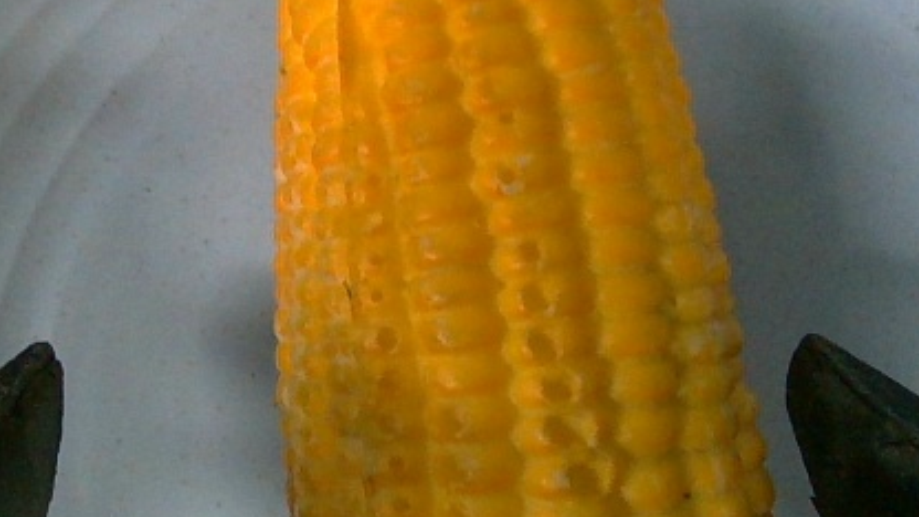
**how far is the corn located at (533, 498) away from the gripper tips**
about 1.1 inches

